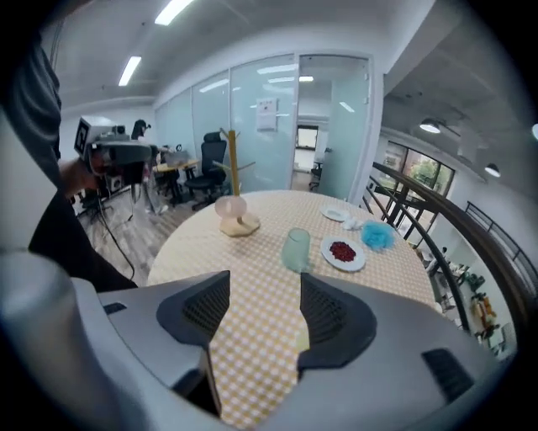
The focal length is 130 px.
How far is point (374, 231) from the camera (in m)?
0.39
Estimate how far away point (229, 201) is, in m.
0.36
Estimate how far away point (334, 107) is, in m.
1.55
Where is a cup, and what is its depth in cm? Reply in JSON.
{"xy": [296, 249], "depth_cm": 30.1}
